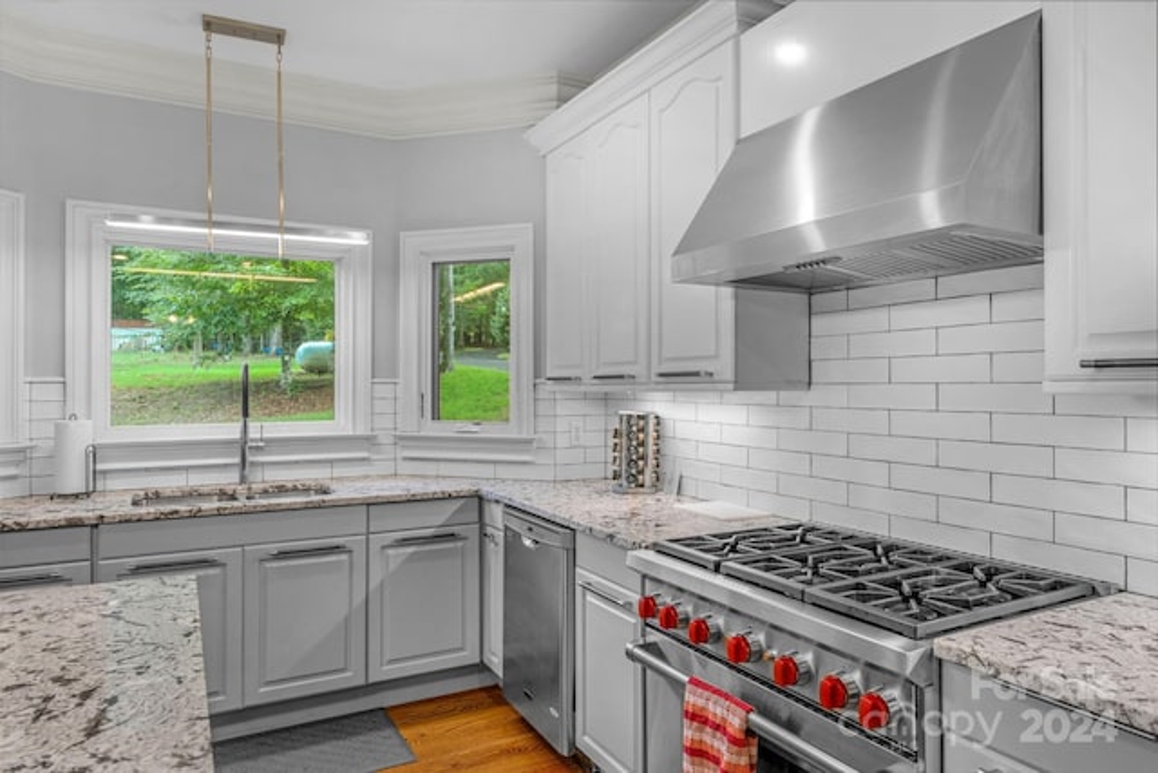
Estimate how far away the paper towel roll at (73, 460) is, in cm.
319.7
